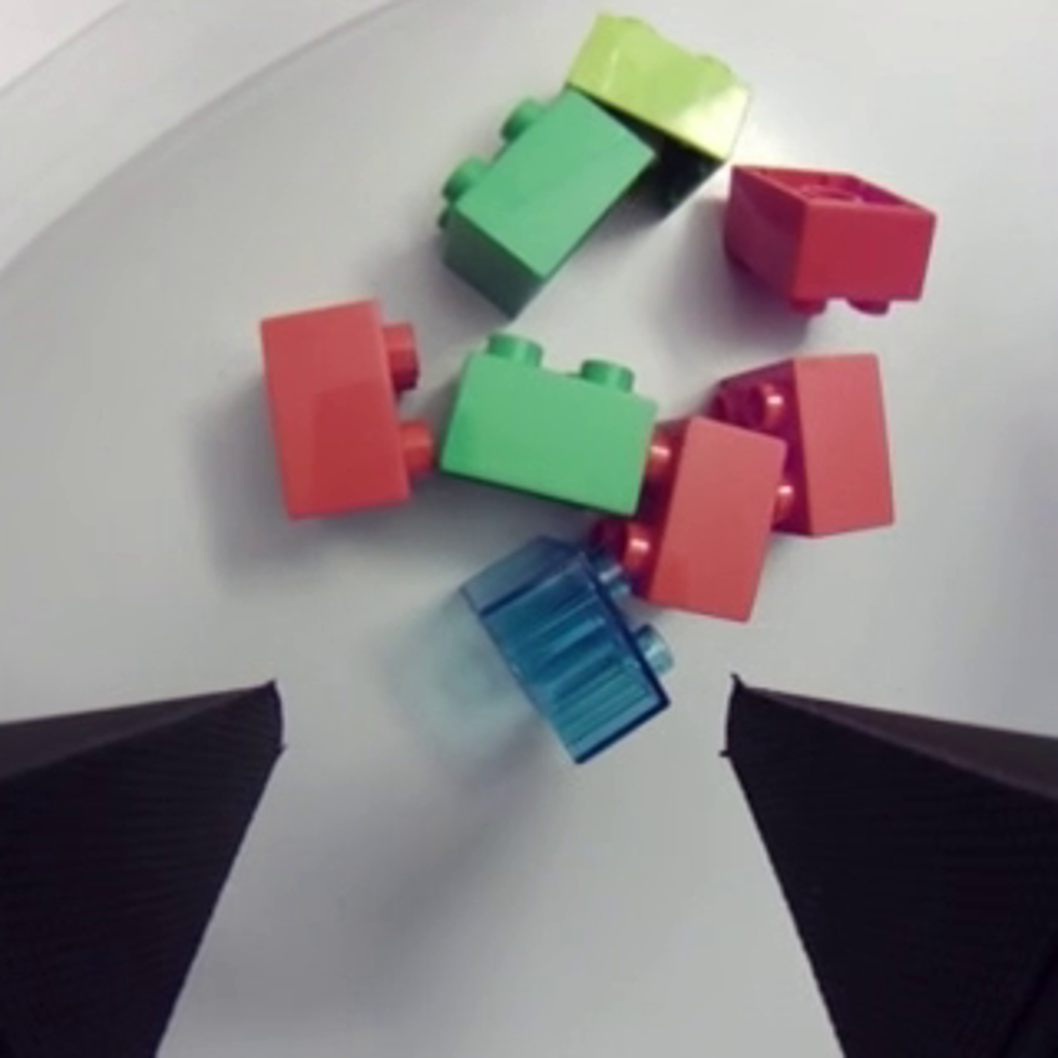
open gripper how much for the green brick @ column 543, row 431? Answer: I'd say 1.9 cm.
Along whichever side is longest, how long is the green brick @ column 543, row 431? Answer: 3.1 cm, roughly.
